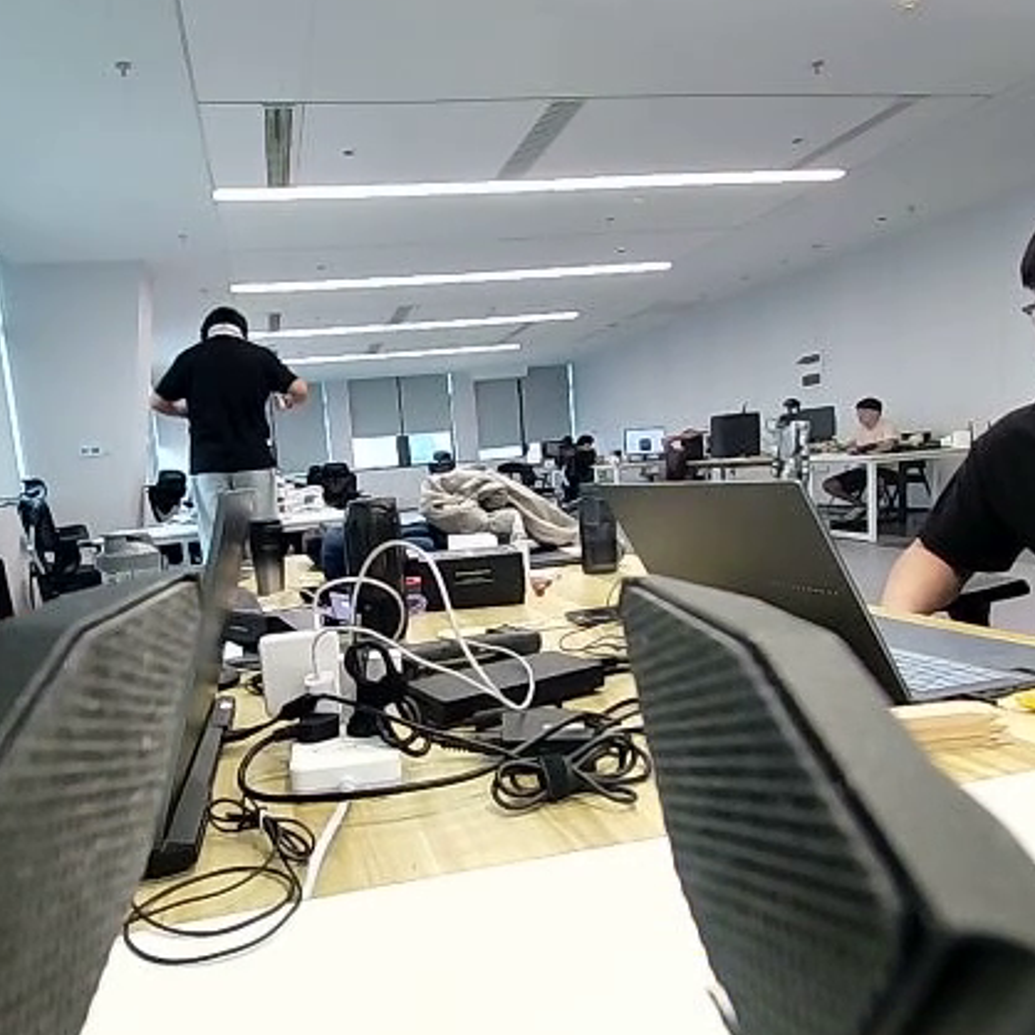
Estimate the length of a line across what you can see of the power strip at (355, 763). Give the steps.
Real size ≈ 9.1 cm
Endpoints: (289, 768), (401, 760)
Apparent size = √((401 - 289)² + (768 - 760)²) = 112 px
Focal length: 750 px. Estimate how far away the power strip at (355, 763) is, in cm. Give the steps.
Distance = focal length × real size / apparent size = 750 × 9.1 / 112 = 60.9 cm
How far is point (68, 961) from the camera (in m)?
0.069
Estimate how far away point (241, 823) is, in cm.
56.7
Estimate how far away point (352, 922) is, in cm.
42.1
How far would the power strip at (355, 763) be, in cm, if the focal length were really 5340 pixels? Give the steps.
Distance = focal length × real size / apparent size = 5340 × 9.1 / 112 = 433.9 cm
